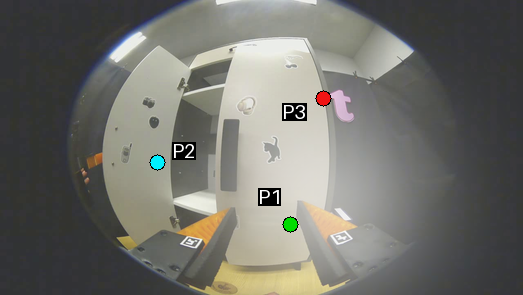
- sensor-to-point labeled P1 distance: 0.265 meters
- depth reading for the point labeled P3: 0.284 meters
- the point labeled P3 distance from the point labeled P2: 0.539 meters
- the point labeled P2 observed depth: 0.329 meters
